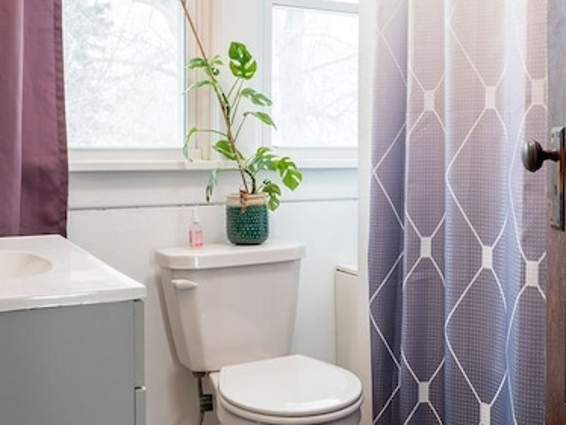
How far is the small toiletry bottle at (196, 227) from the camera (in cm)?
203.3
